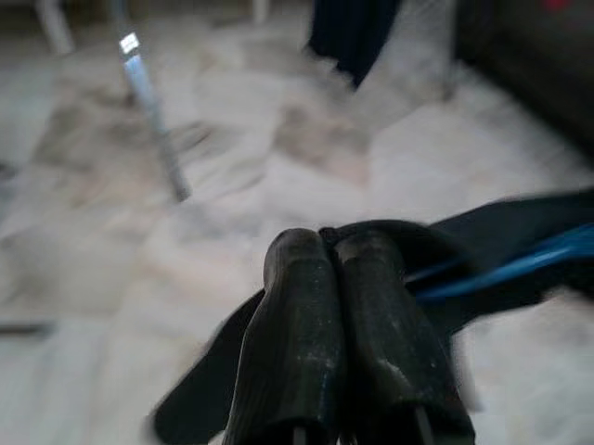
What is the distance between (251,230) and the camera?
0.92m

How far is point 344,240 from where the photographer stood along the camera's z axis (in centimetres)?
8.8

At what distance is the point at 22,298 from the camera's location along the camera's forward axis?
78.0cm

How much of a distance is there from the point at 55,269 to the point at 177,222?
0.28 m

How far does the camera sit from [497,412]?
0.79m

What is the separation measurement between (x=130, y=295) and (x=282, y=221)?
1.283 ft

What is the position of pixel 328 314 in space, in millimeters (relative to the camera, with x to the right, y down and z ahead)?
(5, 15, 61)

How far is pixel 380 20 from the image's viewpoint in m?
1.01

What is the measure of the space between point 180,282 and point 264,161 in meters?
0.42

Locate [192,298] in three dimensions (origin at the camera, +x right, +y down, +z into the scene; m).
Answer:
(-0.237, 0.171, 0.818)

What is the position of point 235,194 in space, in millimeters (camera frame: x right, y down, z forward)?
(-171, -71, 977)

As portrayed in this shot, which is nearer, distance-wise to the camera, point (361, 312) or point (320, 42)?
point (361, 312)

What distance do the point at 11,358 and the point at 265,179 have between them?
0.68 m

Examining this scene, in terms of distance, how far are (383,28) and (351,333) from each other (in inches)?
44.61

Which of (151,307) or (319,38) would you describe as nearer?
(151,307)

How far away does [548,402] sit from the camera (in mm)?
813

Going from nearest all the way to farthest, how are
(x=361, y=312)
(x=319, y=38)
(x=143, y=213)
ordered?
1. (x=361, y=312)
2. (x=143, y=213)
3. (x=319, y=38)

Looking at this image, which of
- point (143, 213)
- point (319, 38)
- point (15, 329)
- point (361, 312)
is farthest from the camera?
point (319, 38)

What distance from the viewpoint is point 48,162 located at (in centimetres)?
93.5

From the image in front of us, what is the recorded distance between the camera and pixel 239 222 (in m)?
0.93

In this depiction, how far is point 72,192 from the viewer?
900 mm

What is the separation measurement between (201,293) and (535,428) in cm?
76.9

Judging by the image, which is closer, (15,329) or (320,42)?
(15,329)
